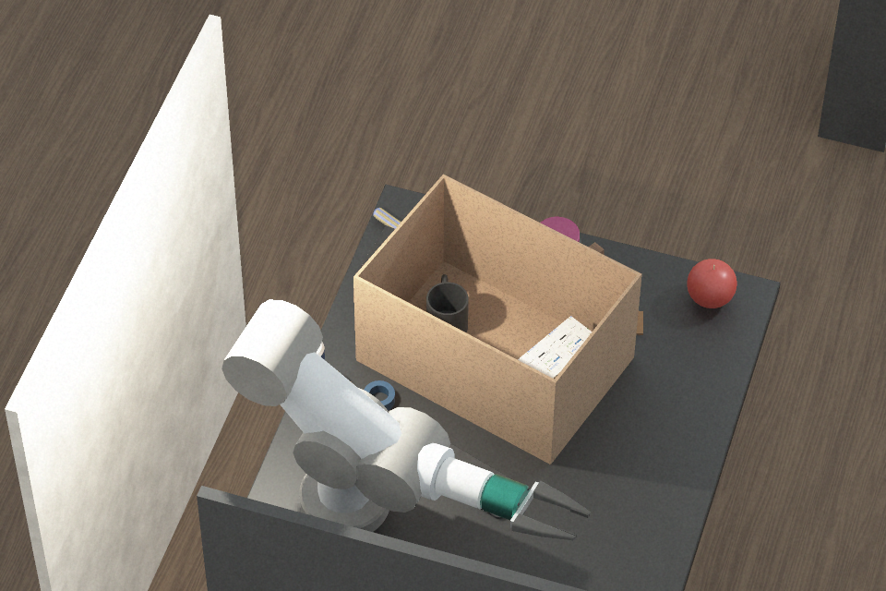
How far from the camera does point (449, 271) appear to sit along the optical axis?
188.28 inches

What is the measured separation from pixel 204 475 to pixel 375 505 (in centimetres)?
95.0

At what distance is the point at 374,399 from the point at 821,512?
4.186ft

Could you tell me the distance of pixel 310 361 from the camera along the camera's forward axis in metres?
4.245

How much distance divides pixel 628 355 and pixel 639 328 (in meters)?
0.080

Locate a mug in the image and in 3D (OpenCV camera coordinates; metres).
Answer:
(448, 303), at (0.010, 0.013, 4.710)

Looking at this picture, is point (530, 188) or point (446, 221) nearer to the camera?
point (446, 221)

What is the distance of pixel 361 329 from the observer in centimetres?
459.1

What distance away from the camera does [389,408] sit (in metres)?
4.604

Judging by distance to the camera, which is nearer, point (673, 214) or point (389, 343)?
point (389, 343)

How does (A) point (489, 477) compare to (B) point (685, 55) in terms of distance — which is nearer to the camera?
(A) point (489, 477)

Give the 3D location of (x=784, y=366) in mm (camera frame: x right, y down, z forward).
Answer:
(666, 138, 5498)

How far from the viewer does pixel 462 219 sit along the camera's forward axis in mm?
4678

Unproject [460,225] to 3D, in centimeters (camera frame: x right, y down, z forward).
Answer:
(3.0, -11.6, 469.4)

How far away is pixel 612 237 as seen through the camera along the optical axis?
5.698 m

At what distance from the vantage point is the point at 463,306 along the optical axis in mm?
4691

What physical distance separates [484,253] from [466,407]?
0.290 metres

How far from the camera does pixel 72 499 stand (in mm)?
4589
